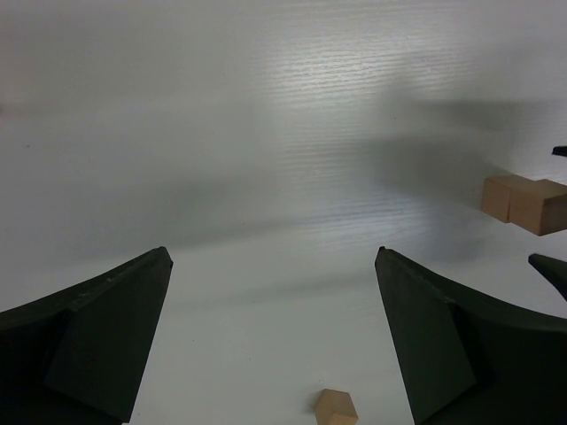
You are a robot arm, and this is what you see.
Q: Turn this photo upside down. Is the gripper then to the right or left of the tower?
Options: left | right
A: right
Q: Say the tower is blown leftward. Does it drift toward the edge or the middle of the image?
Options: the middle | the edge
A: the middle
